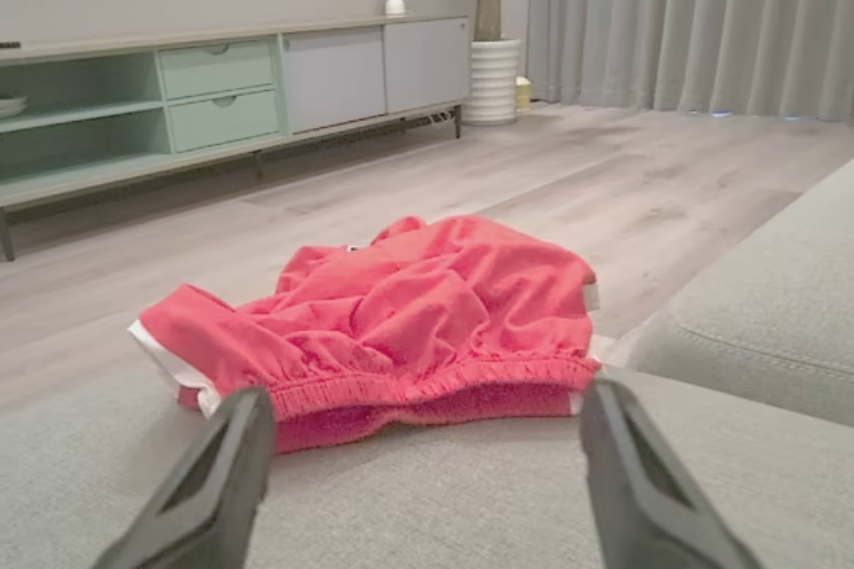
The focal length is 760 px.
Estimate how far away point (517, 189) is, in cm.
242.5
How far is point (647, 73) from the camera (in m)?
3.803
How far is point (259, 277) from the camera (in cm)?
178.9
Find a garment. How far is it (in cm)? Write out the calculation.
Pixel: (424, 330)
Edge pixels: (156, 359), (585, 304)
Size in the image = √((585 − 156)² + (359 − 304)²) = 433 px
Real size ≈ 24.8 cm
Distance from the camera = focal length × real size / size in the image = 760 × 24.8 / 433 = 43.5 cm
